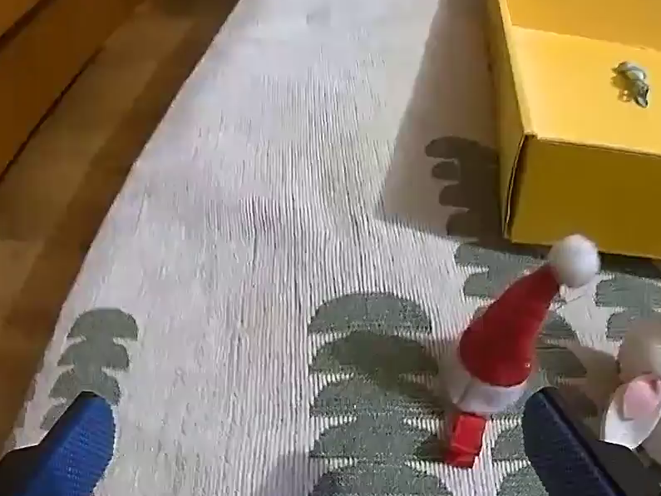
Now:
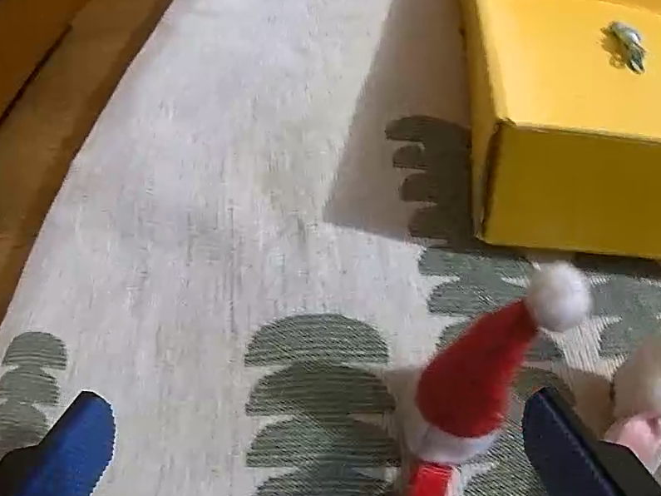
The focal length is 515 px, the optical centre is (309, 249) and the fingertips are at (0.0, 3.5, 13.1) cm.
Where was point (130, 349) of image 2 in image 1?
[200, 322]
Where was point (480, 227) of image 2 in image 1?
[507, 227]
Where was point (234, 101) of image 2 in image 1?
[288, 116]
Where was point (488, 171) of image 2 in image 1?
[515, 178]
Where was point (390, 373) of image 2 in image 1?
[433, 341]
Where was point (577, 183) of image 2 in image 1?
[589, 189]
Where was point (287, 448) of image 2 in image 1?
[346, 401]
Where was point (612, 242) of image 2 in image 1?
[619, 243]
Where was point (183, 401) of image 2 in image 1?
[251, 364]
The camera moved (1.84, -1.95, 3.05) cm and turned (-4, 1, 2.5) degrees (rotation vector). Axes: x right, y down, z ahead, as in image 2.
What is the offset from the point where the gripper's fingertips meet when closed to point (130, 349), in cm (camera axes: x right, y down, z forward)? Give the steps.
Same point in image 1: (200, 322)
Lens distortion: too large to triangulate
Estimated depth: about 17.7 cm
Right of the camera: about -6.5 cm
Down from the camera: about 3.6 cm
From the fingertips = (right, down, depth) - fingertips = (-6.5, 3.6, 17.7) - (0.0, 3.5, 13.1) = (-6.5, 0.1, 4.6) cm
Between the fingers? no
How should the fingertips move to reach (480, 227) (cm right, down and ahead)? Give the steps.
Same point in image 1: (507, 227)
Lens distortion: small
Corrected for the turn = (507, 227) rotated by (4, -1, -2.5) degrees = (496, 183)
Shift in y = 183 - 227 = -44 px
Pixels from centre = 183 - 249 = -66 px
Depth = (focal length * move down - pixels from centre * move ahead) / shift = (515 * (-1.95) - (-66) * 3.05) / (-44) = (-1004.25 - (-201.3)) / (-44) = -802.95 / (-44) = 18.2 cm
Right of the camera: about 6.3 cm
Down from the camera: about -0.8 cm
From the fingertips = (right, down, depth) - fingertips = (6.3, -0.8, 18.2) - (0.0, 3.5, 13.1) = (6.3, -4.3, 5.1) cm
Between the fingers? no
